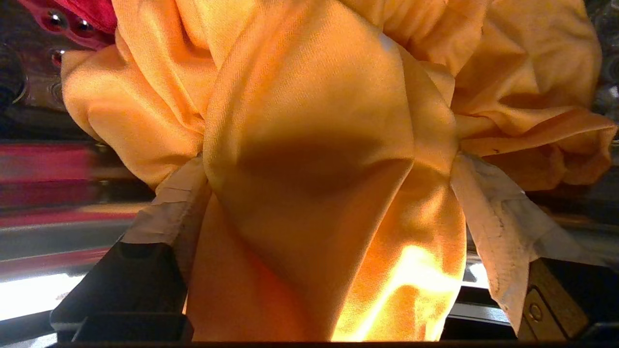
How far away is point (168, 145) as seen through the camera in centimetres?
12.6
